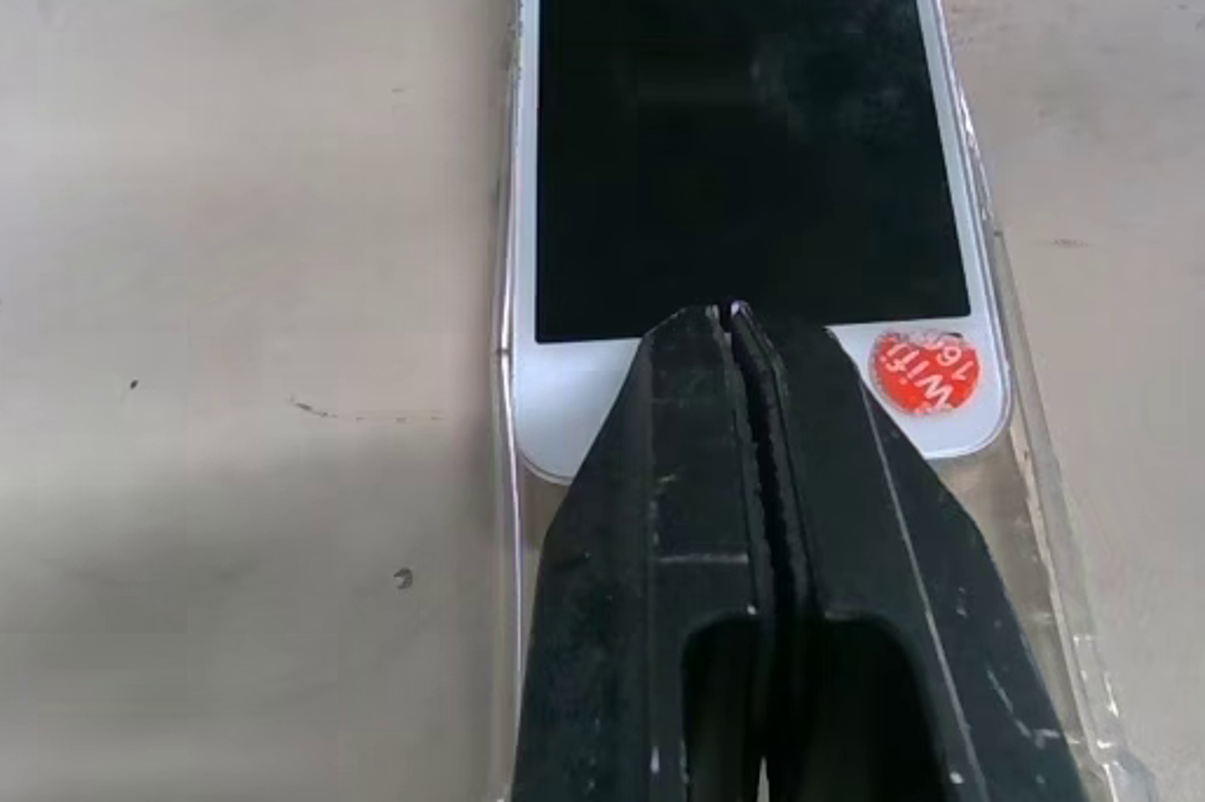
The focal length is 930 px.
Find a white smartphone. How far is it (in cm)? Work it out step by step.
Location: (739, 113)
Edges: (513, 109), (955, 82)
Span in the image = √((955 - 513)² + (109 - 82)²) = 443 px
True span ≈ 5.8 cm
Depth = focal length × true span / span in the image = 930 × 5.8 / 443 = 12.2 cm
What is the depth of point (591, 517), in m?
0.067
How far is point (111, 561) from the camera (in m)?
0.106
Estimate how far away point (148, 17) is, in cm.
14.7
